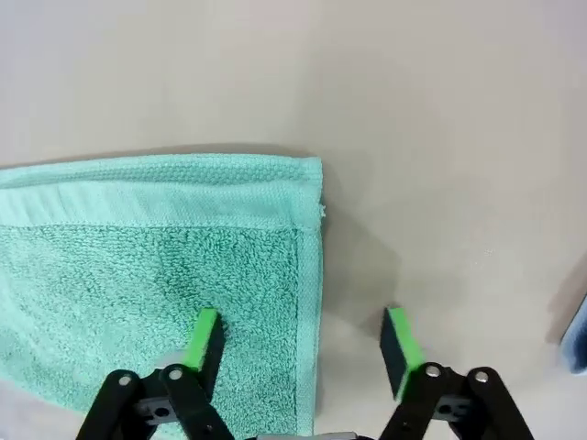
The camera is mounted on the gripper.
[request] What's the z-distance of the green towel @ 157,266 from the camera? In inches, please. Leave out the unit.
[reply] 5.2
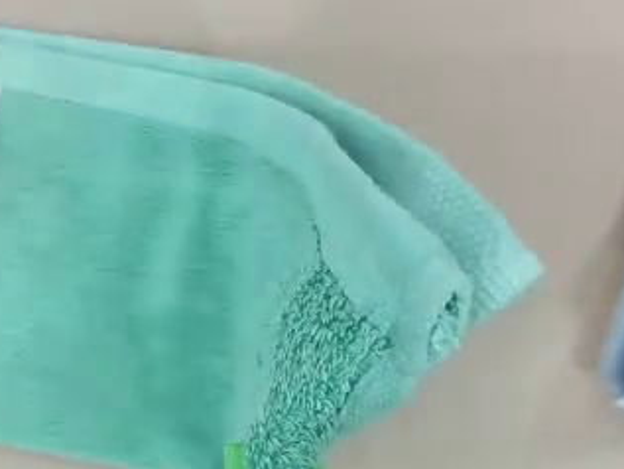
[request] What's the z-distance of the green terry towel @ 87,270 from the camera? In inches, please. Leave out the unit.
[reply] 10.8
